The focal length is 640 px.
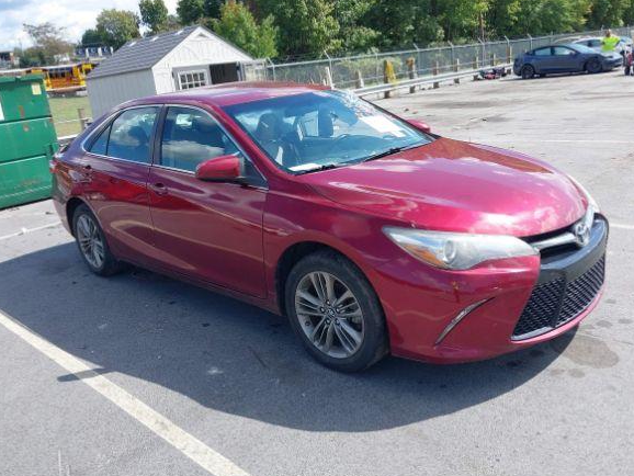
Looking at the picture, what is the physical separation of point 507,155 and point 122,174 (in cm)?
297

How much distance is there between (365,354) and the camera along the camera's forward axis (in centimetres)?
354

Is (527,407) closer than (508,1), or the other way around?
(527,407)

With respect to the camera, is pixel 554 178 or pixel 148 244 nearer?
pixel 554 178

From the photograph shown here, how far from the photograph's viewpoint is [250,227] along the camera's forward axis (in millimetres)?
3987

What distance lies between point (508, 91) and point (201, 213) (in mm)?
20639

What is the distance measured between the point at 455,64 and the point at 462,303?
3279 centimetres

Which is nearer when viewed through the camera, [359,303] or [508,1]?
[359,303]

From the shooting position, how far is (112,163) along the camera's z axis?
5307 mm

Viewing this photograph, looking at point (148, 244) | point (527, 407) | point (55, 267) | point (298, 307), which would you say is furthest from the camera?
point (55, 267)

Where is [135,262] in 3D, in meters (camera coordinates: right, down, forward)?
(-1.52, 0.21, 5.33)

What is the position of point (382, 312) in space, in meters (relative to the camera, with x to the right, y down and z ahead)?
(0.35, 0.39, 3.40)

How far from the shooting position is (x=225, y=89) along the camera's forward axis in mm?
5055

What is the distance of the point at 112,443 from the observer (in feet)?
10.9

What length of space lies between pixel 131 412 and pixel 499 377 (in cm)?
207

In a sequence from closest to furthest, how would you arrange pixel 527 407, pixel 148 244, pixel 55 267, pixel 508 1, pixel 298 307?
pixel 527 407 → pixel 298 307 → pixel 148 244 → pixel 55 267 → pixel 508 1

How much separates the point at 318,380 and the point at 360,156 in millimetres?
1482

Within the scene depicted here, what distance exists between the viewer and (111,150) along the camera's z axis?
17.9ft

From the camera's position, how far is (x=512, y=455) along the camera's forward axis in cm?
291

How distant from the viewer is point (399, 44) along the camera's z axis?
4577 cm

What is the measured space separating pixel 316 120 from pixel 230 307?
5.21 feet

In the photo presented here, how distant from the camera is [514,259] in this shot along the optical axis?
124 inches

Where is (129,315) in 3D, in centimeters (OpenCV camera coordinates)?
(-146, 60, 499)
